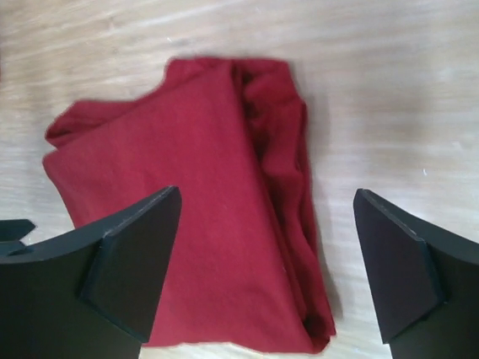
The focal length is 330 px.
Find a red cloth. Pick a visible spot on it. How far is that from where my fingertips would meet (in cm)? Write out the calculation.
Where the fingertips would meet: at (264, 196), depth ~ 14.9 cm
Red cloth: at (217, 133), depth ~ 22.8 cm
Ahead = object depth - fingertip depth = 22.8 - 14.9 = 7.9 cm
Right of the fingertips ~ -3.4 cm
Down from the fingertips ~ -3.4 cm
Distance = sqrt(ahead**2 + right**2 + down**2) = sqrt(7.9**2 + (-3.4)**2 + (-3.4)**2) = 9.2 cm
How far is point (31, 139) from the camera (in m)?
0.391
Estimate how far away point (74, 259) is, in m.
0.071
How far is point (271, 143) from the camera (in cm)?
22.6
